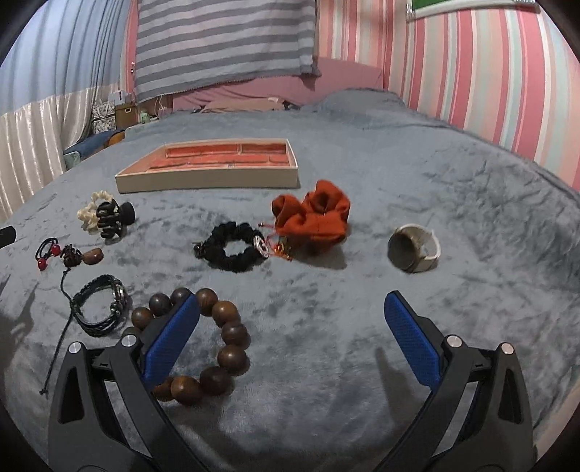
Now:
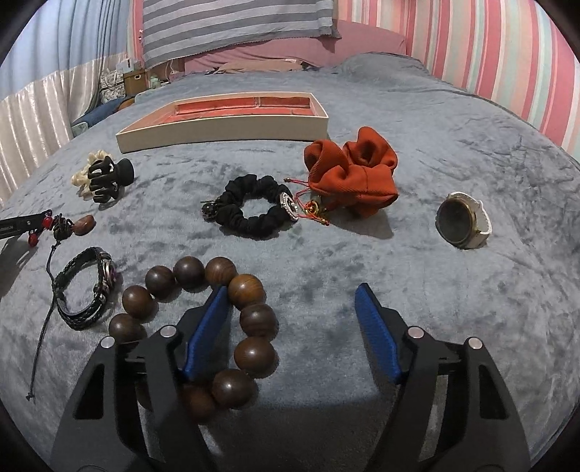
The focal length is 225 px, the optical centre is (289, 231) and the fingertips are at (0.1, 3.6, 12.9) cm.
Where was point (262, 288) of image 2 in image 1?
[237, 311]
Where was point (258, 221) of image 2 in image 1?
[237, 258]
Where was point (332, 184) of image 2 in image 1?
[293, 229]
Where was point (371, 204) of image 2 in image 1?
[324, 243]
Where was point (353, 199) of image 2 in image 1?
[308, 240]
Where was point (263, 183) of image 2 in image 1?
[241, 228]
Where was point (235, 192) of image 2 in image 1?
[219, 235]
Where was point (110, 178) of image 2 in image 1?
[116, 218]
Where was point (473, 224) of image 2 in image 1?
[418, 252]
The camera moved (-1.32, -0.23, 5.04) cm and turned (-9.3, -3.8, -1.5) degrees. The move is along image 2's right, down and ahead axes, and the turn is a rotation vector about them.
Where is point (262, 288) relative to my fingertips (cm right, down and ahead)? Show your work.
Same point in image 1: (237, 311)
Lens distortion: too large to triangulate
Depth by eye ≈ 12.1 cm
Right of the camera = (x - centre x) × depth / focal length = (262 - 289) × 12.1 / 225 = -1.5 cm
Down from the camera = (y - centre y) × depth / focal length = (288 - 231) × 12.1 / 225 = 3.1 cm
From the fingertips = (right, down, depth) - fingertips = (-1.5, 3.1, 12.1) - (0.1, 3.6, 12.9) = (-1.6, -0.5, -0.8) cm
Would the fingertips close on that exact spot? yes
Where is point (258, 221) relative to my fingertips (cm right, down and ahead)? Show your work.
Same point in image 1: (237, 258)
Lens distortion: small
Corrected for the turn = (237, 258) rotated by (9.3, 3.8, 1.5) degrees = (253, 220)
Shift in x = 253 - 258 = -5 px, too small to triangulate
Depth by eye ≈ 16.0 cm
Right of the camera = (x - centre x) × depth / focal length = (258 - 289) × 16.0 / 225 = -2.2 cm
Down from the camera = (y - centre y) × depth / focal length = (221 - 231) × 16.0 / 225 = -0.7 cm
From the fingertips = (right, down, depth) - fingertips = (-2.2, -0.7, 16.0) - (0.1, 3.6, 12.9) = (-2.3, -4.3, 3.1) cm
Would the fingertips close on that exact spot? no
